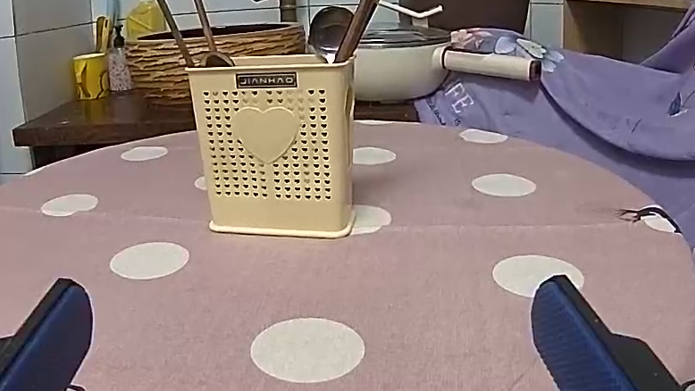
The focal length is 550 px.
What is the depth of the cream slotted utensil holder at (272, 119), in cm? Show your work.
Actual span ≈ 13.6 cm
Edge pixels: (199, 146), (351, 146)
Apparent span = 351 − 199 = 152 px
Depth = focal length × actual span ÷ apparent span = 550 × 13.6 ÷ 152 = 49.2 cm
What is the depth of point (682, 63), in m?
0.785
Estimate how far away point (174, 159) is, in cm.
74.5
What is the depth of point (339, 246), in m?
0.463
